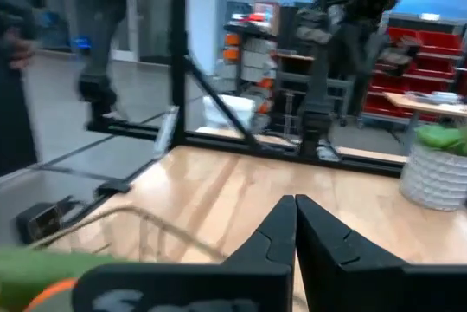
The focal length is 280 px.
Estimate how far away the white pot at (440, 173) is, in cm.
60.0
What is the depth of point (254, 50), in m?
2.578
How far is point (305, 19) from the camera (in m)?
0.383
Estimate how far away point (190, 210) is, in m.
0.499
